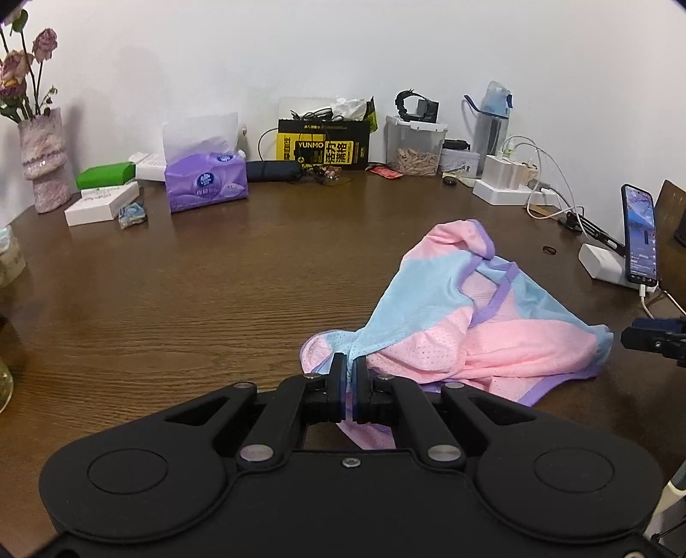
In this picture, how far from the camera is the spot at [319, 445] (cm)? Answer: 17.2
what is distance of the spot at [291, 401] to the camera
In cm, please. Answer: 8.4
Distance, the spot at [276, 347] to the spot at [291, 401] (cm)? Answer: 16.7
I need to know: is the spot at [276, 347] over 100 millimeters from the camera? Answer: yes
